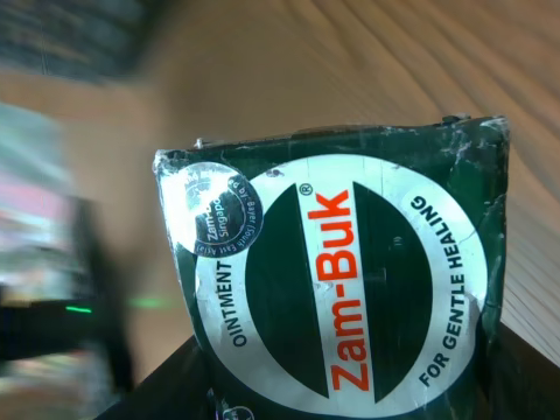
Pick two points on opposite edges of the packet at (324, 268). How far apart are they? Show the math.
Real size ≈ 6.2 cm
Edge pixels: (177, 268), (503, 268)
Size in pixels = 503 − 177 = 326 px
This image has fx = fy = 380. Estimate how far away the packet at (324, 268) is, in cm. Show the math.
Depth = focal length × real size ÷ size in pixels = 380 × 6.2 ÷ 326 = 7.2 cm
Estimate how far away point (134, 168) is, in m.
0.470
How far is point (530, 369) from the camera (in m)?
0.064
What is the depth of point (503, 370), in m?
0.064
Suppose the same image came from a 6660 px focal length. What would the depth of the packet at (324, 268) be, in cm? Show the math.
Depth = focal length × real size ÷ size in pixels = 6660 × 6.2 ÷ 326 = 126.7 cm
